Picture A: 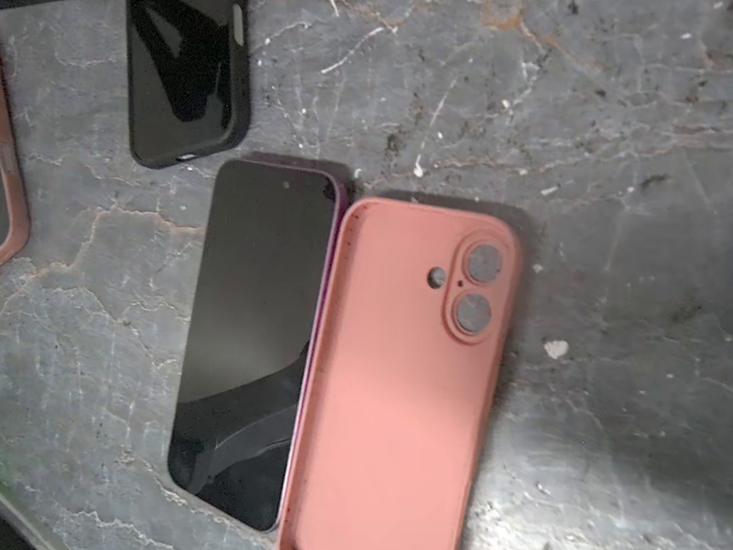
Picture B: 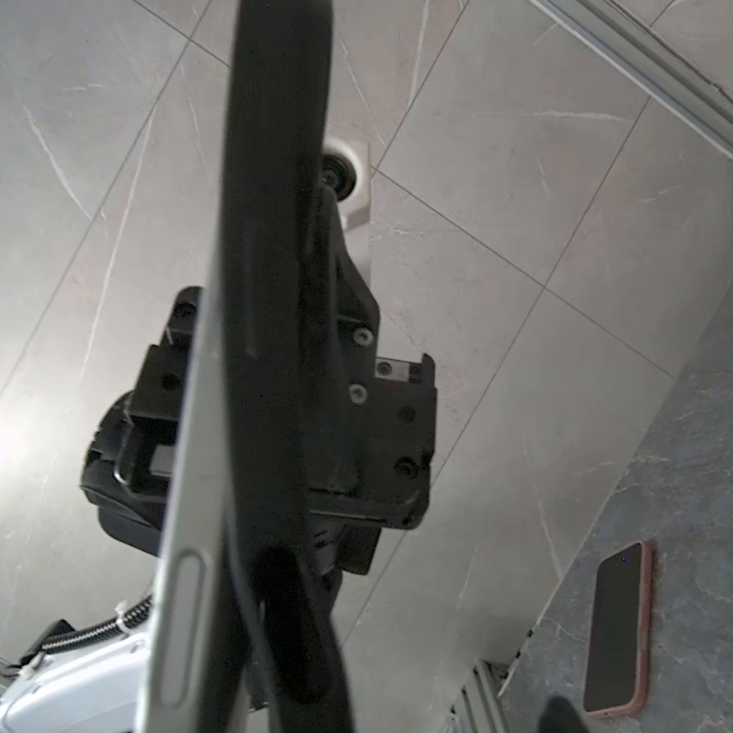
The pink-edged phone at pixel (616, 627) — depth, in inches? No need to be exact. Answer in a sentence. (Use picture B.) The estimated depth of the pink-edged phone at pixel (616, 627) from the camera is 20 inches.
